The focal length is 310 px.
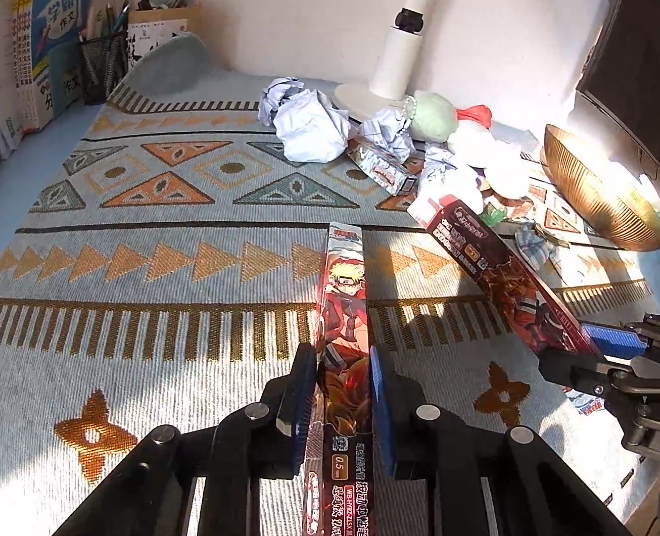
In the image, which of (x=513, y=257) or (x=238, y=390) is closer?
(x=238, y=390)

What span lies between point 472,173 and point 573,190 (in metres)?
0.225

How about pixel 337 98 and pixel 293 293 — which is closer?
pixel 293 293

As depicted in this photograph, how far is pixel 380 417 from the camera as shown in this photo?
0.277ft

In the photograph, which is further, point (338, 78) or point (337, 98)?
point (338, 78)

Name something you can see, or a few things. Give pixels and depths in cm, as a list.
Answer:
- mat (142,259): 14.9 cm
- small carton (385,168): 22.6 cm

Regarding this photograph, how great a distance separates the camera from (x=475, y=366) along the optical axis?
0.479ft

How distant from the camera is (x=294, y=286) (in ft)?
0.521

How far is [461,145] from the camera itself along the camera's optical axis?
0.628 feet

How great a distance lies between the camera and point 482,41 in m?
0.352

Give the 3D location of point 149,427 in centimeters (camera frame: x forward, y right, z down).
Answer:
(9.7, -7.3, 6.3)

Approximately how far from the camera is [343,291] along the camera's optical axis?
0.450 feet

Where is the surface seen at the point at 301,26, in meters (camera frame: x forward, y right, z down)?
(0.329, -0.042, -0.330)

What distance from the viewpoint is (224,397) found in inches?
4.50

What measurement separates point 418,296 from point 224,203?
13.4 cm

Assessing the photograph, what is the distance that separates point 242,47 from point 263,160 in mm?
255

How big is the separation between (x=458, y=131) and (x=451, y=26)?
31.7 cm

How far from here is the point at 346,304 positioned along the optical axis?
0.436 ft
